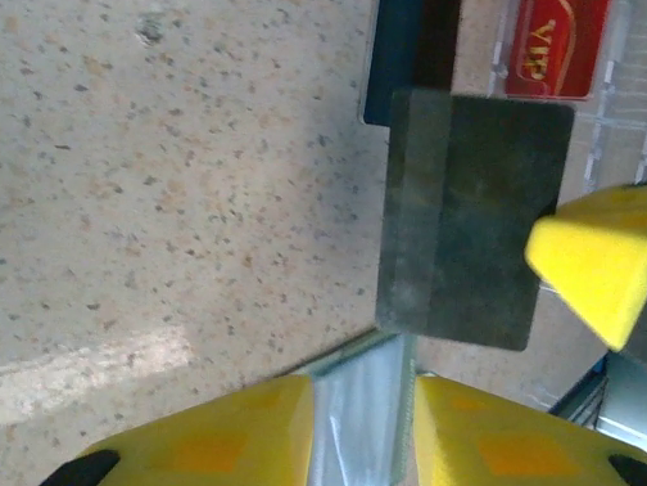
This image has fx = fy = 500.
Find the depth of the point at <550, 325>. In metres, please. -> It's 0.440 m away.
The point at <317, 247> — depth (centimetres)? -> Roughly 19.9 cm from the viewpoint.
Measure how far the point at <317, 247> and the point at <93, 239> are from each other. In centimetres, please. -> It comes to 8.6 cm.
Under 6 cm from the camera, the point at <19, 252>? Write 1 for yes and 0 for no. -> 0
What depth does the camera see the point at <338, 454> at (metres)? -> Close to 0.229 m.
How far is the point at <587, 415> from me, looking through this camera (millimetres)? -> Depth: 651 mm.
